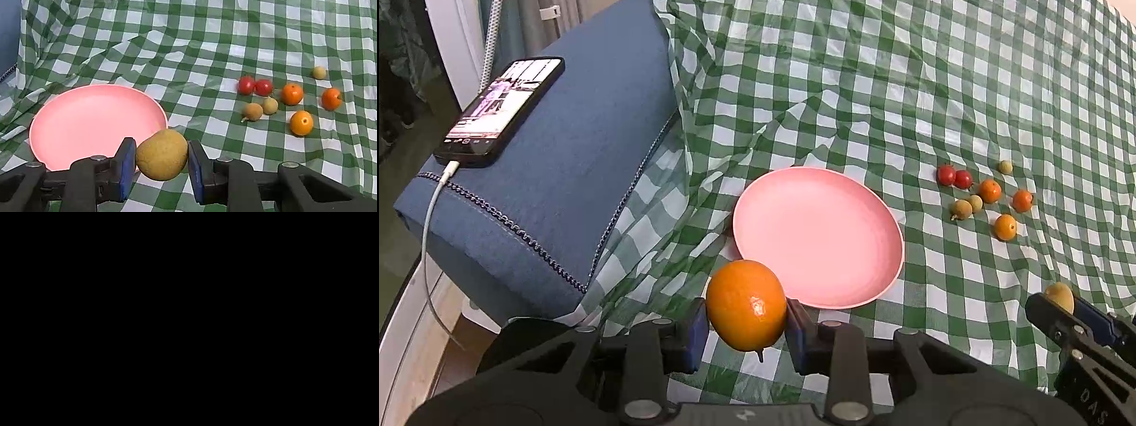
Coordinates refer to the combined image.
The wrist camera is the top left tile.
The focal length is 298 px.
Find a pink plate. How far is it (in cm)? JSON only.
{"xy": [95, 120], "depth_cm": 44.7}
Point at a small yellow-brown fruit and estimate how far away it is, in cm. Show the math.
Pixel: (162, 153)
Endpoints: (150, 136), (177, 176)
Size in pixels = sqrt((177 - 150)**2 + (176 - 136)**2) = 48 px
Physical size ~ 2.3 cm
Distance = focal length * physical size / size in pixels = 298 * 2.3 / 48 = 14.3 cm
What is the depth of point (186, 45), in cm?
63.9
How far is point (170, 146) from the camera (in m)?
0.137
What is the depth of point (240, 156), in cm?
39.2
